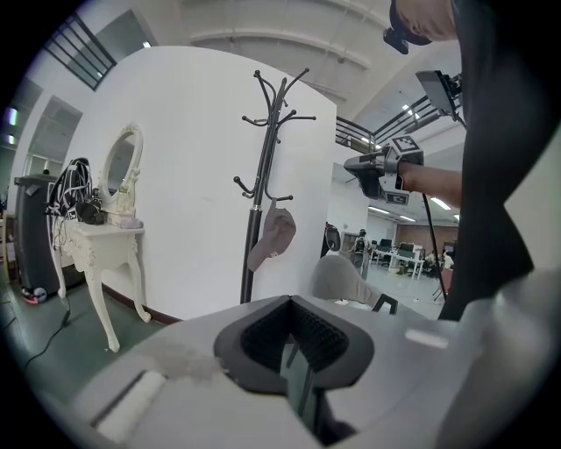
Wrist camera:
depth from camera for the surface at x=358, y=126 ~262.7 cm
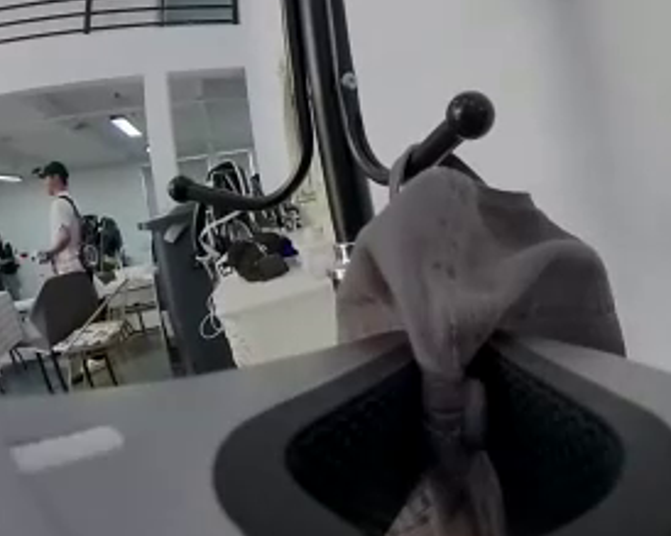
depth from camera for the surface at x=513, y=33 ~37.3 cm
